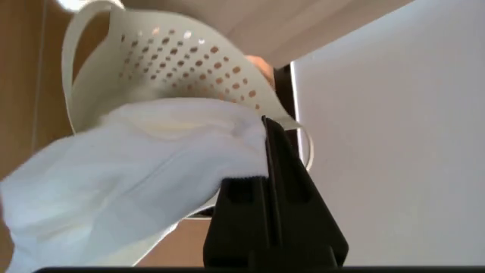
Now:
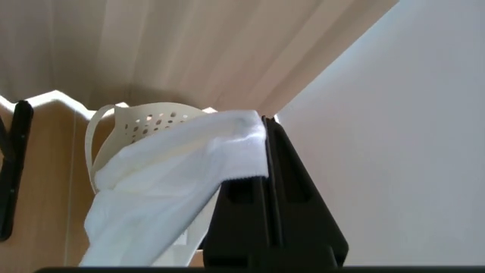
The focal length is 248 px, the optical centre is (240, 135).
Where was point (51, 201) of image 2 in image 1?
[20, 85]
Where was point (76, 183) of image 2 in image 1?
[55, 69]
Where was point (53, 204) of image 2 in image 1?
[24, 89]
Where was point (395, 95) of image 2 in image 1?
[467, 51]
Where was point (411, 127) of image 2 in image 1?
[467, 95]
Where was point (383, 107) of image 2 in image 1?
[442, 62]
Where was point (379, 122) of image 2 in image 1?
[428, 79]
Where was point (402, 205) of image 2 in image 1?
[416, 173]
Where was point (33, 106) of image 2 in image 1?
out of view
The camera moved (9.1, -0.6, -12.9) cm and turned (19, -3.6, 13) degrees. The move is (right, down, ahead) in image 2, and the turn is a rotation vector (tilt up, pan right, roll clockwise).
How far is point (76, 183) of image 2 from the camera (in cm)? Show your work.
Match in image 1: (55, 69)
Lens distortion: small
Without the rotation = (55, 69) rotated by (-19, 3.6, -13) degrees = (79, 192)
Disparity in y = 192 − 183 = 9 px, too small to triangulate
Depth by eye ≈ 72.3 cm
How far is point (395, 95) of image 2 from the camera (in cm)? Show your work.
Match in image 1: (467, 51)
Lens distortion: small
Without the rotation = (467, 51) rotated by (-19, 3.6, -13) degrees = (460, 85)
Disparity in x = 460 − 395 = 65 px
Pixels from centre = 460 − 240 = 220 px
Depth = (focal length × move right − pixels from centre × move ahead) ÷ disparity = (248 × 9.1 − 220 × (-12.9)) ÷ 65 = (2256.8 − (-2838)) ÷ 65 = 5094.8 ÷ 65 = 78.4 cm
